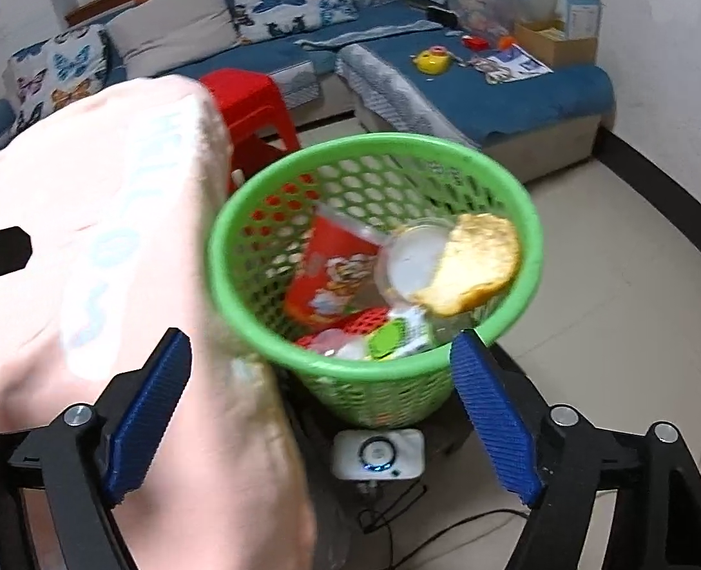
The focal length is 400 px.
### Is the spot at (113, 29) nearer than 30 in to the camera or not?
Nope

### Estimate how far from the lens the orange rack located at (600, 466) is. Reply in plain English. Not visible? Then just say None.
None

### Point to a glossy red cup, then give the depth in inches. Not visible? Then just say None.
(334, 277), 15.1 in

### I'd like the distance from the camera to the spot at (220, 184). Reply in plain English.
About 15.6 in.

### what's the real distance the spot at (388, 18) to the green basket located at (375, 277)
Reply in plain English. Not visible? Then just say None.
Around 67.1 in.

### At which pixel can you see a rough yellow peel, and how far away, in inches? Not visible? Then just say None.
(479, 264), 12.4 in

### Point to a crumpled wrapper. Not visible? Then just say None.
(392, 338)

